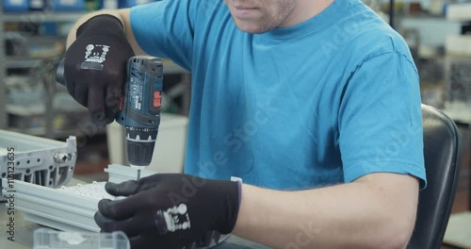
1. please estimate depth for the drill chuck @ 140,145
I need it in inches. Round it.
About 67 inches.
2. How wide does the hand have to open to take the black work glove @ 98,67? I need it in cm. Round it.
I'd estimate 11 centimeters.
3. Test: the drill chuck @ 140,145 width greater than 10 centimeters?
no
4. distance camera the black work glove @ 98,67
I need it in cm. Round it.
Maybe 175 centimeters.
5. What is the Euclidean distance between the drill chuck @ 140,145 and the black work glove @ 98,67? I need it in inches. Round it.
It comes to 6 inches.
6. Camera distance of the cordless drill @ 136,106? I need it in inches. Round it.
Roughly 67 inches from the viewpoint.
